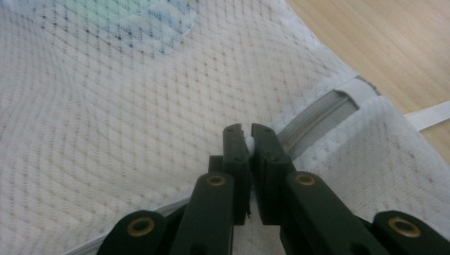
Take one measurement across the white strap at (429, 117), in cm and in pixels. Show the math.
Physical span ≈ 1.1 cm
Opposite edges: (426, 107), (432, 125)
Apparent span = √((432 − 426)² + (125 − 107)²) = 19 px
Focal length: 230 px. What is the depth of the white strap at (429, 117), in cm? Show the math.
Distance = focal length × physical span ÷ apparent span = 230 × 1.1 ÷ 19 = 13.3 cm
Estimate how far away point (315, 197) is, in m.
0.062
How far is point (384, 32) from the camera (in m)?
0.155
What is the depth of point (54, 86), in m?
0.142
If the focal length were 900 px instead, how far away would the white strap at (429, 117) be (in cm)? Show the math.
Distance = focal length × physical span ÷ apparent span = 900 × 1.1 ÷ 19 = 52.1 cm
